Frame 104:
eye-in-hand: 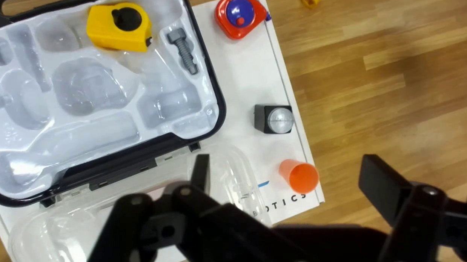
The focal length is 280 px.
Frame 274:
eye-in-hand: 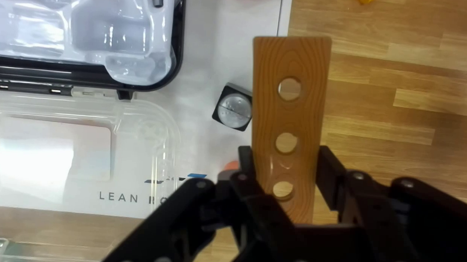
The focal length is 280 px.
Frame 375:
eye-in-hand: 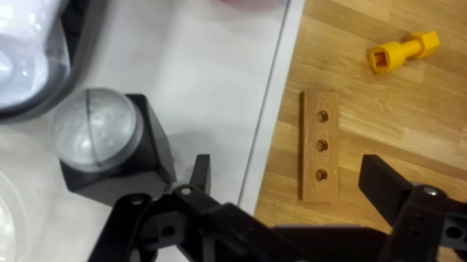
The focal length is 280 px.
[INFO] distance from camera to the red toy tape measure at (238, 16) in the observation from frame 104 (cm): 34
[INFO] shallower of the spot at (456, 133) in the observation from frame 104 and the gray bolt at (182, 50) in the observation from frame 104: gray bolt at (182, 50) in the observation from frame 104
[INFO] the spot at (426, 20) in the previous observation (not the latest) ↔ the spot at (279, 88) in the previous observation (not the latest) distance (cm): 39
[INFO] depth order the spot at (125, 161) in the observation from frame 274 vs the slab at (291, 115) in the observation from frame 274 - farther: spot at (125, 161) in the observation from frame 274
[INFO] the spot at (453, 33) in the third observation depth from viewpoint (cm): 33
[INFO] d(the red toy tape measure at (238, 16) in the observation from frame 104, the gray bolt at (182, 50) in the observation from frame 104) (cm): 8
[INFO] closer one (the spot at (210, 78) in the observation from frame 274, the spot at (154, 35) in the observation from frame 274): spot at (154, 35) in the observation from frame 274
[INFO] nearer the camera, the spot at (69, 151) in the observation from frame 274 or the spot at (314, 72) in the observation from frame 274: spot at (314, 72) in the observation from frame 274
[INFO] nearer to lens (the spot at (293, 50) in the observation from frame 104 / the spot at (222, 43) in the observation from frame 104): spot at (222, 43) in the observation from frame 104
